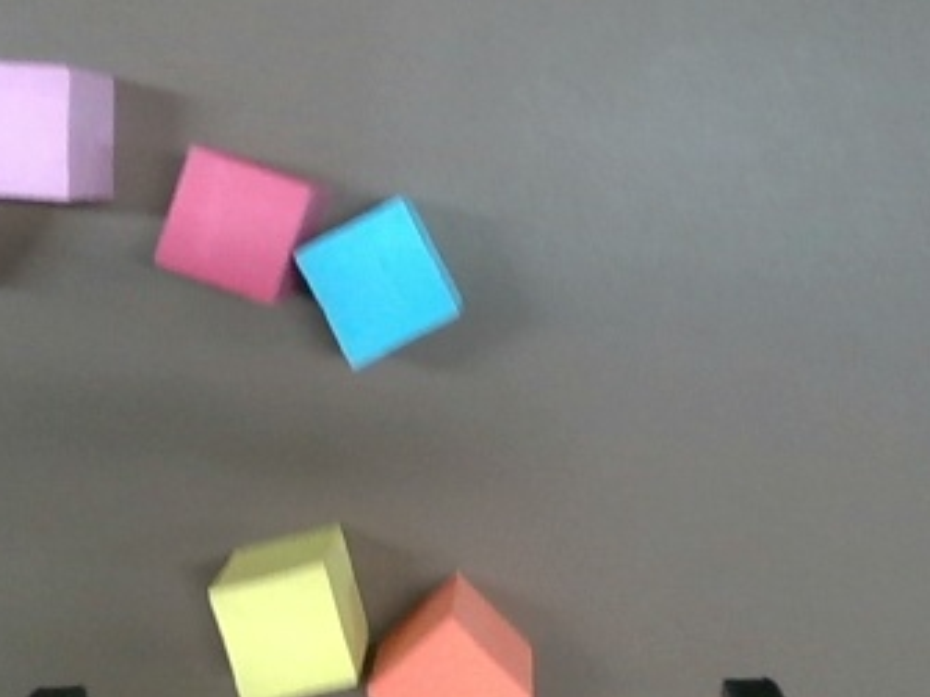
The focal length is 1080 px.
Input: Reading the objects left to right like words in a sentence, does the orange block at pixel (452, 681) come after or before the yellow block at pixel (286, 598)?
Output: after
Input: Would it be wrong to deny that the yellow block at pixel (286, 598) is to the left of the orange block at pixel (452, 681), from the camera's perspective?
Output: yes
